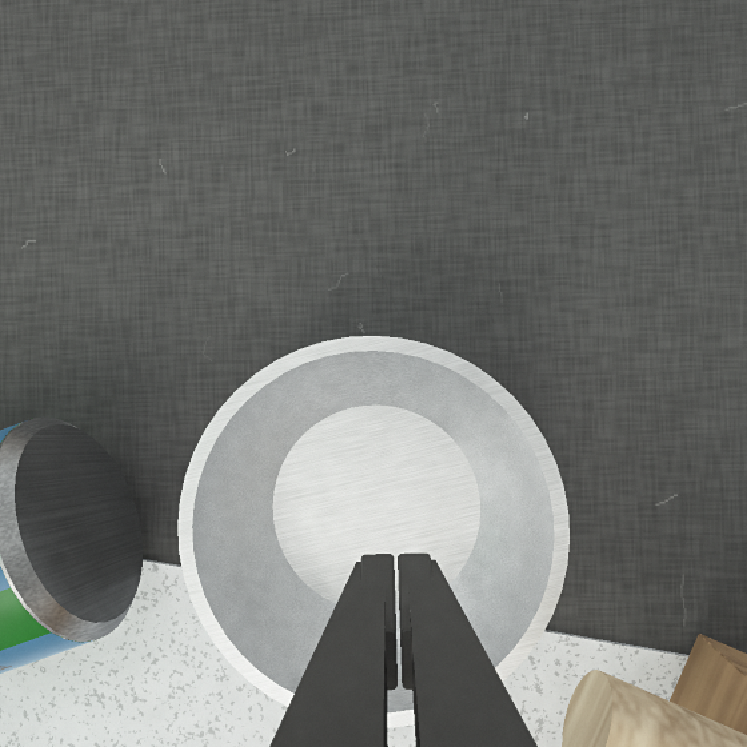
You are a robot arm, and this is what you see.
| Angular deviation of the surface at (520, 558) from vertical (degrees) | 30° |
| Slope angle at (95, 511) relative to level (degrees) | 90° |
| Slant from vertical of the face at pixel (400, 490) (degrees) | 90° |
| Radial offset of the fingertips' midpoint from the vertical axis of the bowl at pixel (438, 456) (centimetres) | 0.9 cm |
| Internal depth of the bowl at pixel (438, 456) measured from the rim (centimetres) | 3.3 cm |
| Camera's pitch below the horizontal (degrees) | 87° |
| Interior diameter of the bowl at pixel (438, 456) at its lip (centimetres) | 11.4 cm |
